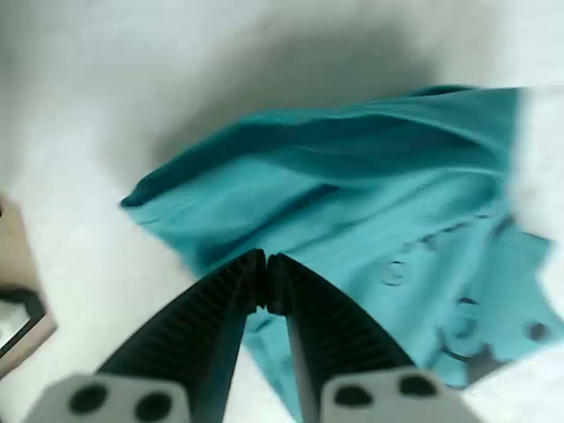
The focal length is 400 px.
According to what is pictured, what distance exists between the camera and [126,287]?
0.198 meters

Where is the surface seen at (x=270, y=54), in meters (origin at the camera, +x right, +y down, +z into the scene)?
(-0.009, -0.065, 0.163)

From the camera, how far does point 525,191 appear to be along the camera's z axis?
0.627 ft

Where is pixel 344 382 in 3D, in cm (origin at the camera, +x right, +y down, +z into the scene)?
(1.0, 3.3, 7.6)

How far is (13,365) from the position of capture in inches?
8.27

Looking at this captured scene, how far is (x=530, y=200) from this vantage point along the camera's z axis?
0.633 ft

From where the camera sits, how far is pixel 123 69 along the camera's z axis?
16.3cm

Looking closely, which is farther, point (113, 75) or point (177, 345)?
point (113, 75)

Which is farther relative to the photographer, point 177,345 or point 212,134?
point 212,134

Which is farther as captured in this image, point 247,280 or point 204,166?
point 204,166

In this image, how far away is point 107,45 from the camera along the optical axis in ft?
0.523

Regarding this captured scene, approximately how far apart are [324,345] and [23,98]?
16.0 cm

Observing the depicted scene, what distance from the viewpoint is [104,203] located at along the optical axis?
183 mm

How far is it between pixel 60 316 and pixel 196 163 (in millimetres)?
115

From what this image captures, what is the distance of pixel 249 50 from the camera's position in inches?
6.39

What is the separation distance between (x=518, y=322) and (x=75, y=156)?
0.221m

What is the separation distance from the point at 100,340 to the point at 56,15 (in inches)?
6.03

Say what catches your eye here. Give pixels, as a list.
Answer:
- teal shirt [352,204]
